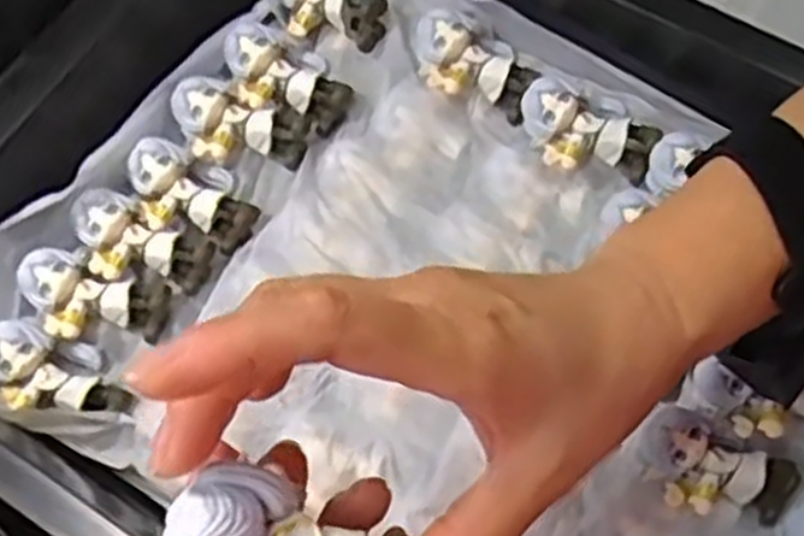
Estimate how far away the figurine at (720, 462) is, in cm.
38.2
